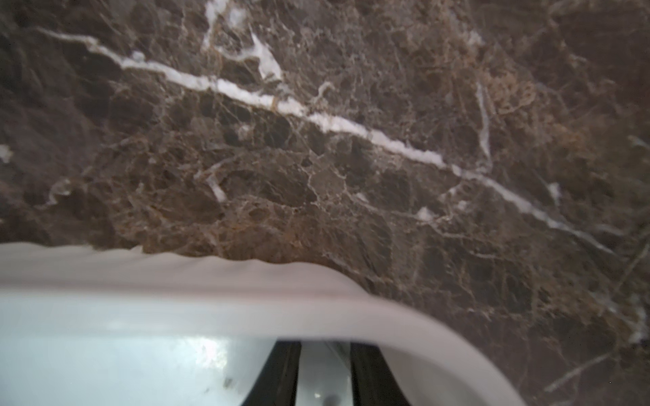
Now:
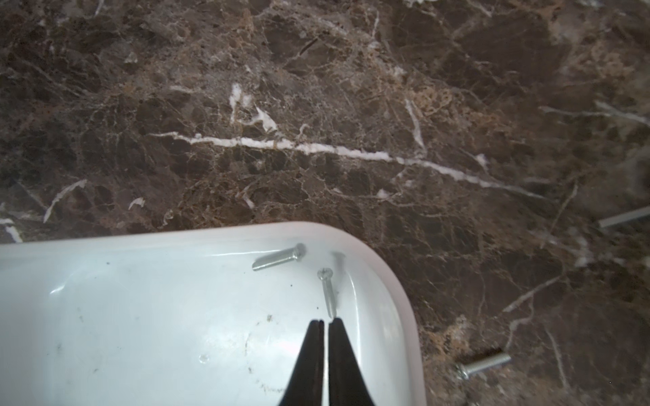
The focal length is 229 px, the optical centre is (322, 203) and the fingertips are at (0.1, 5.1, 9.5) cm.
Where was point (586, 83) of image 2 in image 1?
out of view
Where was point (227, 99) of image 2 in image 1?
[201, 5]
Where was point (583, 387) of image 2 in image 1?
out of view
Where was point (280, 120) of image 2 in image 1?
[290, 66]
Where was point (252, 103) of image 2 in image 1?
[245, 25]
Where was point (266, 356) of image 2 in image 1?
out of view
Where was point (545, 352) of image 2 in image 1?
out of view
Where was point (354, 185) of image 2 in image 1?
[388, 194]
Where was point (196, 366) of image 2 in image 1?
out of view
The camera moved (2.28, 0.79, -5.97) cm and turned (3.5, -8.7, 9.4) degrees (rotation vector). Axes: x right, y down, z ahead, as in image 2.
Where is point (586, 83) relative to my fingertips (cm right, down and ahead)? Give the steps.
Match in image 1: out of view, so can't triangulate
Depth ≈ 15.8 cm
Right of the camera ≈ 18.3 cm
Down from the camera ≈ -7.8 cm
From the fingertips = (right, down, depth) − fingertips = (18.3, -7.8, 15.8) − (0.1, 5.1, 9.5) = (18.2, -12.9, 6.3) cm
Between the fingers? no
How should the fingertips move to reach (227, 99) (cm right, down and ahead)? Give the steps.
Match in image 1: (201, 5)
Lens distortion: small
Without the rotation = (201, 5) rotated by (-3.5, 8.7, -9.4) degrees = (221, 58)
Shift in y = 58 − 99 = -41 px
Pixels from centre = 58 − 203 = -145 px
Depth = (focal length × move down − pixels from centre × move ahead) / shift = (229 × 0.79 − (-145) × (-5.97)) / (-41) = (180.91 − 865.65) / (-41) = -684.74 / (-41) = 16.7 cm
Right of the camera ≈ -6.9 cm
Down from the camera ≈ -7.1 cm
From the fingertips = (right, down, depth) − fingertips = (-6.9, -7.1, 16.7) − (0.1, 5.1, 9.5) = (-7.0, -12.2, 7.2) cm
Between the fingers? no
